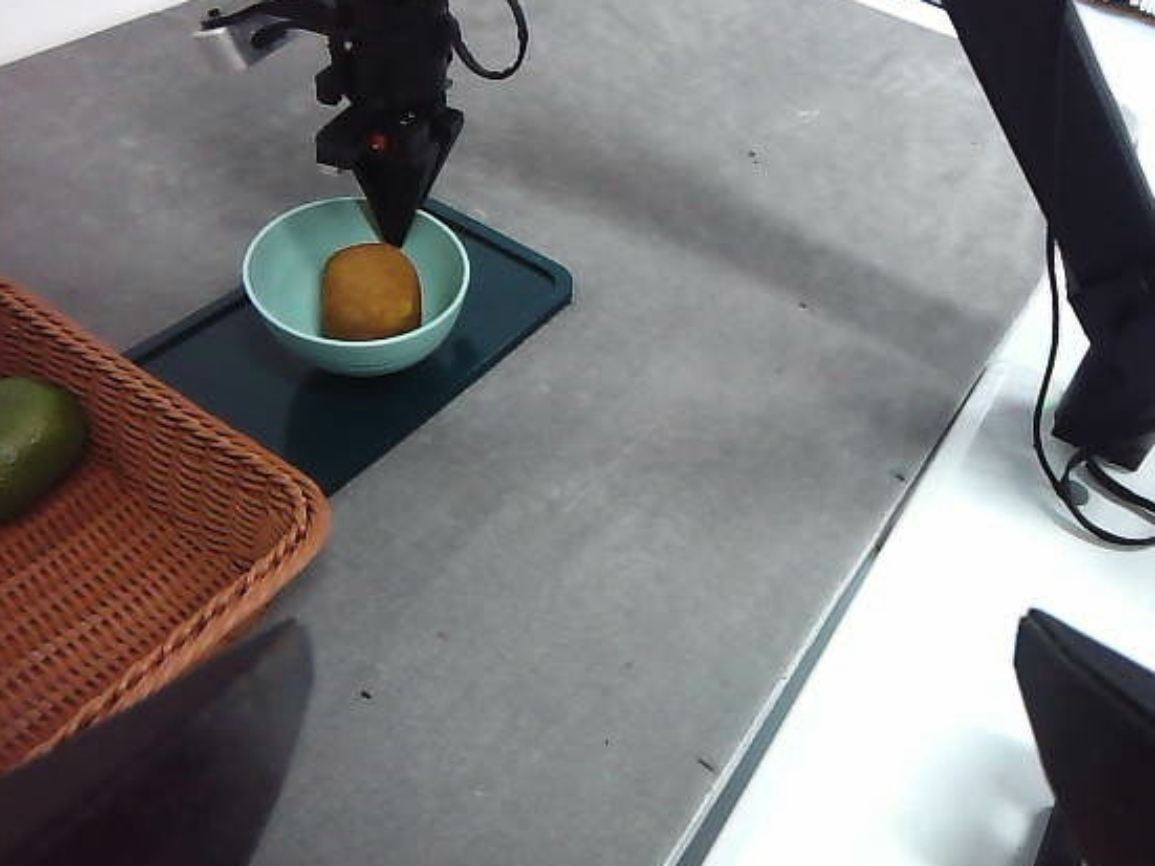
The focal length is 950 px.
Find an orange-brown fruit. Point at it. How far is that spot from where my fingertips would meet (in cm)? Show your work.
Where the fingertips would meet: at (675, 641), depth: about 12.3 cm
Orange-brown fruit: at (372, 294), depth: about 53.6 cm
Ahead = object depth - fingertip depth = 53.6 - 12.3 = 41.3 cm
Right of the fingertips: about -16.7 cm
Down from the fingertips: about -9.6 cm
Total distance = sqrt(ahead^2 + right^2 + down^2) = sqrt(41.3^2 + (-16.7)^2 + (-9.6)^2) = 45.6 cm
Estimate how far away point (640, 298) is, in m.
0.65
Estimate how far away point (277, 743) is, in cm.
11.2
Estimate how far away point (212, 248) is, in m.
0.64
